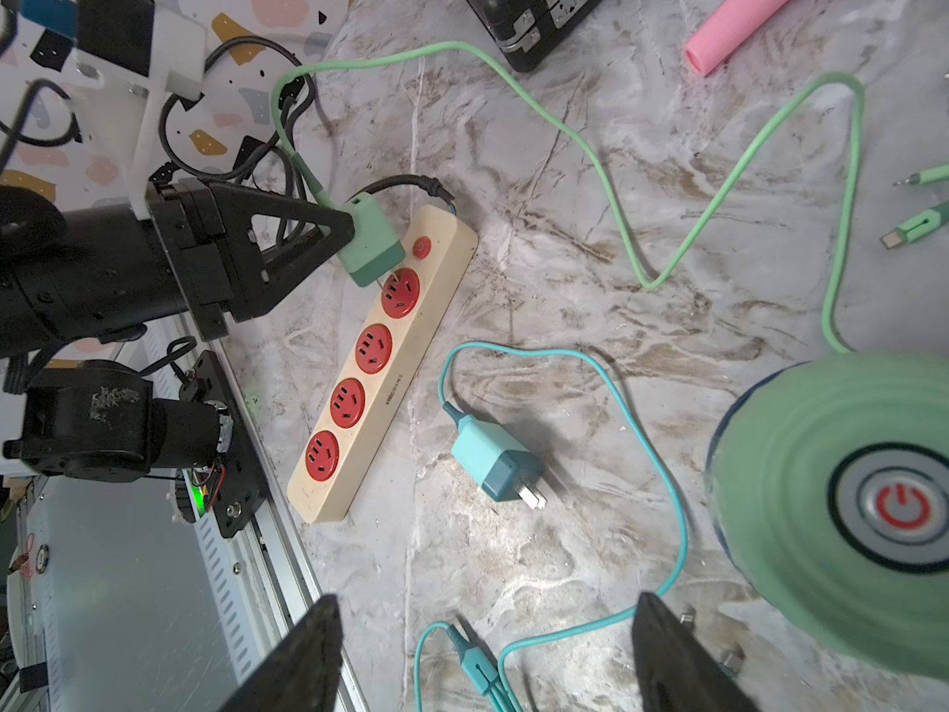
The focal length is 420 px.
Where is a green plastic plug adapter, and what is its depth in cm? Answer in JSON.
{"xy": [372, 253], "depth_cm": 28.7}
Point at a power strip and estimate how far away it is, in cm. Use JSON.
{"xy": [440, 242], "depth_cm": 30.8}
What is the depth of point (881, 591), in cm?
10.3
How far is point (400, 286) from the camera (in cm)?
31.9
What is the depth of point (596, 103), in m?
0.293
